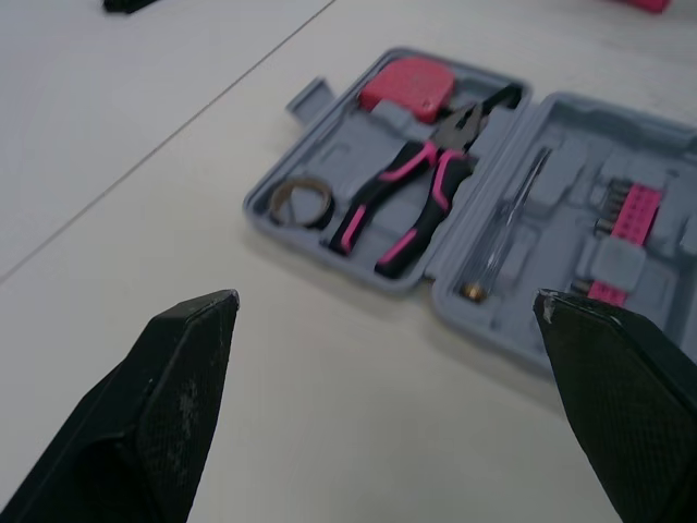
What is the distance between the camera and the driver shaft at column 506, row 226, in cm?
around 25.0 cm

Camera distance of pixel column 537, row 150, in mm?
around 276 mm

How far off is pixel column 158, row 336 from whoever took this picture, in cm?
around 7.0 cm

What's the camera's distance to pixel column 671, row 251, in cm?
around 23.4 cm

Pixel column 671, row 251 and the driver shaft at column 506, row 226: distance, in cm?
around 8.8 cm

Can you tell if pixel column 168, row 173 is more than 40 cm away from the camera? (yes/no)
no

